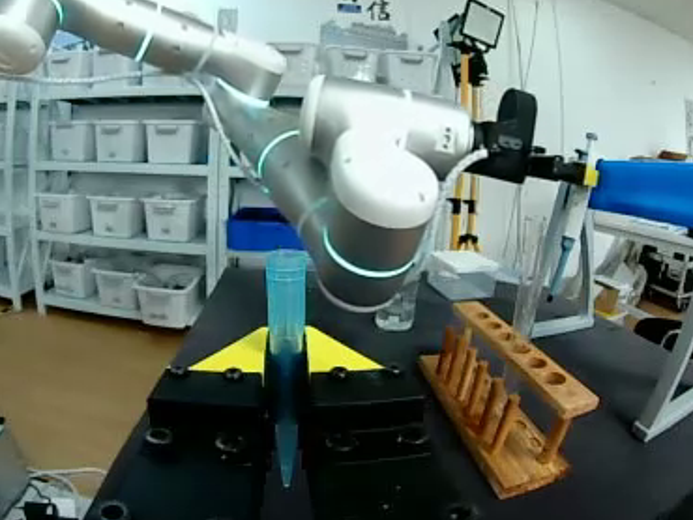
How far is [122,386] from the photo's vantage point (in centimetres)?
148.7

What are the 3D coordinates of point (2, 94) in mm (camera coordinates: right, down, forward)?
(-2095, -926, 1573)

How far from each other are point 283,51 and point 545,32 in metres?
2.172

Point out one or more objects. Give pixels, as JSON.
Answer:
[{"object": "clear beaker", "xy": [398, 305]}, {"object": "rack", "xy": [506, 397]}]

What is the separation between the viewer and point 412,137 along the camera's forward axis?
40.0 centimetres

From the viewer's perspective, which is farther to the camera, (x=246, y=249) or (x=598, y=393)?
(x=246, y=249)

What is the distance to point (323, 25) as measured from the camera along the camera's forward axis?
2233 millimetres

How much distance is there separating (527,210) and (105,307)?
290.1 centimetres

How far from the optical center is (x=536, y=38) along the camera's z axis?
8.052 ft

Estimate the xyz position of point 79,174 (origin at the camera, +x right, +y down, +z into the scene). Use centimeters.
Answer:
(-179.8, -51.8, 218.9)

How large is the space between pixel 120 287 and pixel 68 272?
0.404m

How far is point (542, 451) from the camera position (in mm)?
277

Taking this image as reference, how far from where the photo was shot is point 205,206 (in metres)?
2.160

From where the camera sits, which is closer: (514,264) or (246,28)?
(246,28)

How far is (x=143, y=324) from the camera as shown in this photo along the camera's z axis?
208.9 cm

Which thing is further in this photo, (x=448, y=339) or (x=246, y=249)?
(x=246, y=249)

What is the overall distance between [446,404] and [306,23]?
2.508m

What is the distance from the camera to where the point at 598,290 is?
202.1 centimetres
